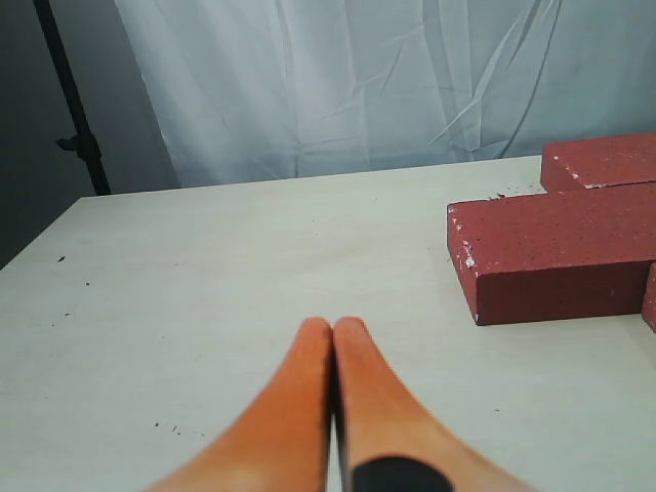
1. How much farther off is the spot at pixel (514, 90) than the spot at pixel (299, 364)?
about 22.8 inches
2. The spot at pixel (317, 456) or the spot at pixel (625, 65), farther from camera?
the spot at pixel (625, 65)
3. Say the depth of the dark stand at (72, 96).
about 27.8 inches
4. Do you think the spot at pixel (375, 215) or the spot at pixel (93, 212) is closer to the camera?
the spot at pixel (375, 215)
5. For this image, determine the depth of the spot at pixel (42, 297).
about 20.2 inches
